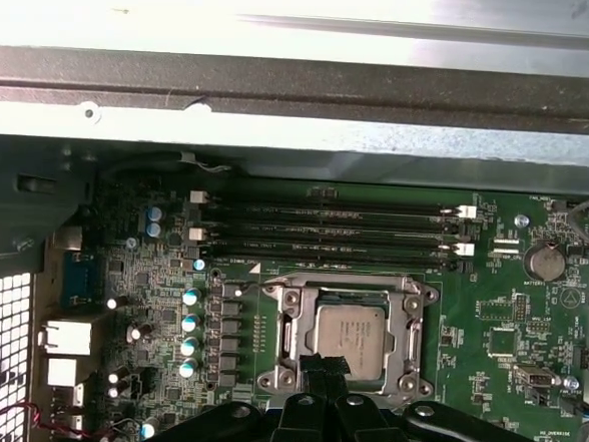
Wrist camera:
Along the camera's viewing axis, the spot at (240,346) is 23.2cm out.
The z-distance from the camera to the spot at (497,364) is 23.2cm.
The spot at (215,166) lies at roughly 21.1cm from the camera.
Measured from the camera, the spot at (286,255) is 23.1cm away.
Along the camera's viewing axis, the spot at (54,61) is 8.2cm out.
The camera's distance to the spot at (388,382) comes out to 22.5cm.
